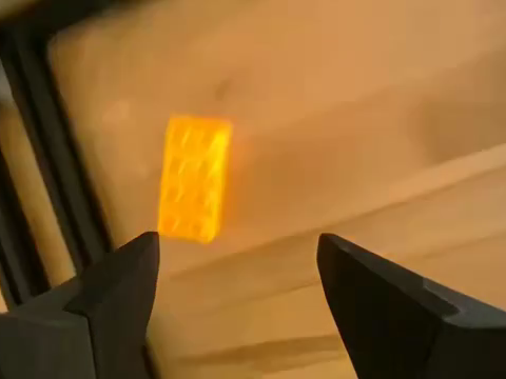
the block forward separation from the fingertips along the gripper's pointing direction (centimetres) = 9
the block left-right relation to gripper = left
